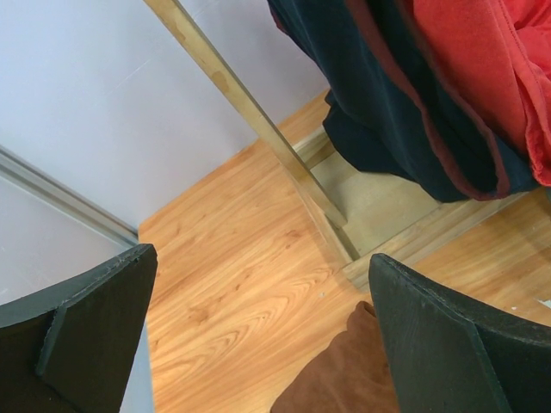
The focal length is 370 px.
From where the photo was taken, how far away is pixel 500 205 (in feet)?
1.355

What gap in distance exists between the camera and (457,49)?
0.216 meters

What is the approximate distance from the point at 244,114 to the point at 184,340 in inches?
14.38

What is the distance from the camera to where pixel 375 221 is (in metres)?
0.487

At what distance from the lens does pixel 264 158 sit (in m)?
0.669

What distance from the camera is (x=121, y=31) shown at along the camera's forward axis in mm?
517

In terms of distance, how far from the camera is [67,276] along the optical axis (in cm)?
56.4

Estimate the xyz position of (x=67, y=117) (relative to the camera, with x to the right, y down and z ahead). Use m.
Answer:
(-0.328, -0.140, 0.572)

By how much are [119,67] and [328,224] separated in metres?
0.387

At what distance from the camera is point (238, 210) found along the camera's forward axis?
634 millimetres

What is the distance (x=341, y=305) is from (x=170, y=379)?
272 mm

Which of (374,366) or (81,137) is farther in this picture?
(81,137)

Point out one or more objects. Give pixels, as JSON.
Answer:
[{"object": "dark garment", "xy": [374, 95]}]

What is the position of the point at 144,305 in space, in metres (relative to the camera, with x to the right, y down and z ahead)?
(-0.048, 0.036, 0.135)

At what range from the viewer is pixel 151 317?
60.6 centimetres

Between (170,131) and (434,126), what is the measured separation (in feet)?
1.593

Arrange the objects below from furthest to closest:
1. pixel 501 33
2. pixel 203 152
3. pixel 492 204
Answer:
pixel 203 152, pixel 492 204, pixel 501 33

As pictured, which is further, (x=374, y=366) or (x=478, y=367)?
(x=374, y=366)
